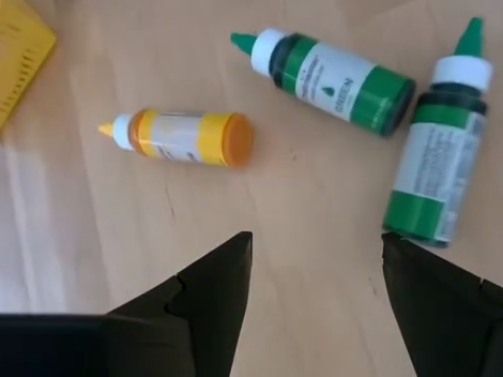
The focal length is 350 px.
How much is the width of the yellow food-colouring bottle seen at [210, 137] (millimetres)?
around 29 mm
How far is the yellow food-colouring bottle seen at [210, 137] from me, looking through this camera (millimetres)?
around 209 mm
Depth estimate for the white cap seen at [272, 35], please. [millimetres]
around 206 mm
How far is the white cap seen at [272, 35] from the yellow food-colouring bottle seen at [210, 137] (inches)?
around 2.8 in
